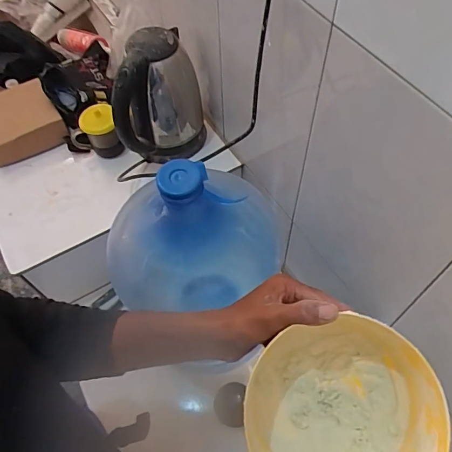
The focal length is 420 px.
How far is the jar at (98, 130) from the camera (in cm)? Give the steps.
Edges: (92, 105), (108, 158)
Actual size ~ 11.4 cm
Apparent size = sqrt((108 - 92)**2 + (158 - 105)**2) = 55 px
Depth = focal length * actual size / apparent size = 420 * 11.4 / 55 = 87.1 cm
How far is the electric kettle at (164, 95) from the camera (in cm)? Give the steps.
Edges: (144, 27), (165, 162)
Actual size ~ 26.1 cm
Apparent size = sqrt((165 - 144)**2 + (162 - 27)**2) = 137 px
Depth = focal length * actual size / apparent size = 420 * 26.1 / 137 = 80.0 cm
